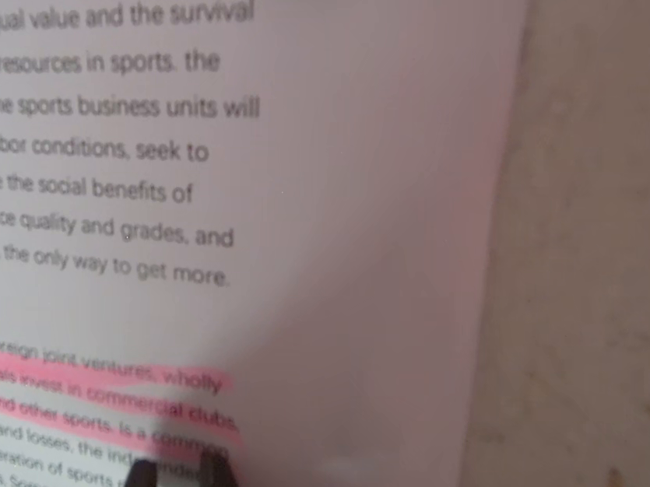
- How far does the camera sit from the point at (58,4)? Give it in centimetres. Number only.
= 7.0
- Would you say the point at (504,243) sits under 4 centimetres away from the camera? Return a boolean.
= false
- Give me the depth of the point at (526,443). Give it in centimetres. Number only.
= 9.0
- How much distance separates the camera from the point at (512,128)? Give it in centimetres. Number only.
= 7.5
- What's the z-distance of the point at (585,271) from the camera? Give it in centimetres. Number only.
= 8.1
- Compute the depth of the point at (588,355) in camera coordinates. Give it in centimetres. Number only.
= 8.5
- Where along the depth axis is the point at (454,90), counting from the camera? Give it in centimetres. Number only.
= 7.3
